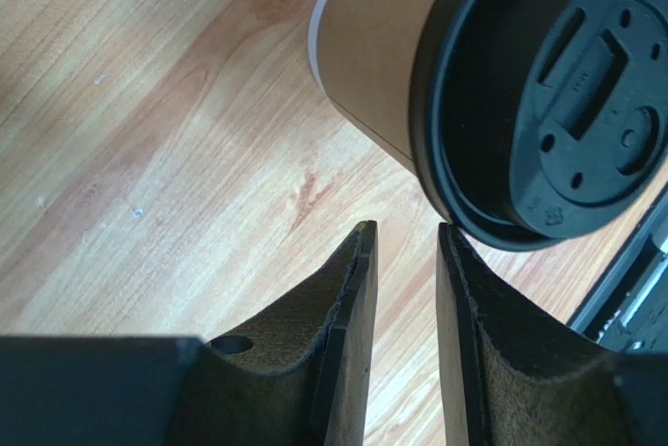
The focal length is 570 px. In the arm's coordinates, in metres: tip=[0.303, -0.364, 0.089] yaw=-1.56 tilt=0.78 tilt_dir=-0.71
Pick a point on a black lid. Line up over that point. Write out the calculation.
Black lid: pixel (560, 42)
Going straight down, the gripper lands at: (293, 159)
Gap right in the picture ≈ 0.020 m
Gap up in the picture ≈ 0.053 m
Picture right, in the arm's axes = (cos(yaw), sin(yaw)) = (cos(-1.56), sin(-1.56)) = (0.011, -1.000)
Picture up, in the arm's axes = (-sin(yaw), cos(yaw)) = (1.000, 0.011)
Move = gap right × picture right + gap up × picture up = 0.020 × (0.011, -1.000) + 0.053 × (1.000, 0.011) = (0.053, -0.019) m
New position = tip + move = (0.303, -0.364) + (0.053, -0.019) = (0.356, -0.383) m
Distance to move = √(0.053² + (-0.019)²) = 0.056 m
Lined up already (within 0.02 m)? 0.056 ≥ 0.02, so no
